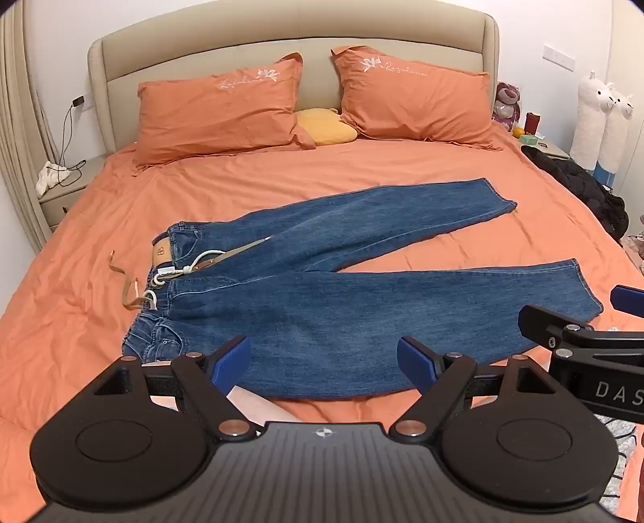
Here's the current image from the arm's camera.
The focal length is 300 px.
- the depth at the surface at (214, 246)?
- It's about 0.570 m away.
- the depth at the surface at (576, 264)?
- It's about 0.514 m away.
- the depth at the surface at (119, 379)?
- It's about 0.076 m away.
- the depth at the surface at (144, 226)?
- It's about 0.676 m away.
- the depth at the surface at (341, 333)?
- It's about 0.449 m away.
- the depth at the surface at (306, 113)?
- It's about 1.051 m away.
